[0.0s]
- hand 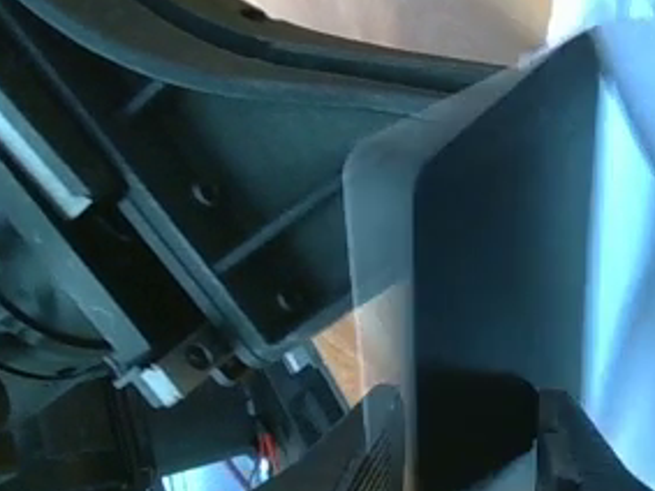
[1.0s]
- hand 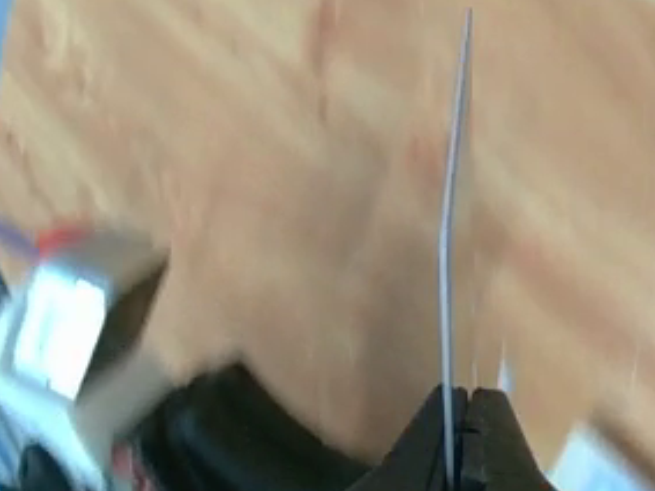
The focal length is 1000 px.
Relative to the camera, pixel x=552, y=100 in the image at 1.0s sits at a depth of 31.8 centimeters.
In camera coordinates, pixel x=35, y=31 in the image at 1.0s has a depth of 65.9 centimeters.
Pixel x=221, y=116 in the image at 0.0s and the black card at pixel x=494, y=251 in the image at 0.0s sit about 10.7 centimeters from each other.
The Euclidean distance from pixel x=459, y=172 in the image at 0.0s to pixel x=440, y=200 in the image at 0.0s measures 0.5 centimeters.
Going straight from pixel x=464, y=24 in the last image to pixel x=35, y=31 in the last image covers 38.4 centimeters.
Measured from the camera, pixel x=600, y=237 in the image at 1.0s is 30.1 centimeters away.
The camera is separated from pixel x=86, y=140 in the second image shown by 60.3 centimeters.
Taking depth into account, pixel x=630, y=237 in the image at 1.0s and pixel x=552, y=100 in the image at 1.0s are 5.5 centimeters apart.
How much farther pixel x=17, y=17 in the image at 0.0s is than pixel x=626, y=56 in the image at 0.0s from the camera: 8.5 centimeters.
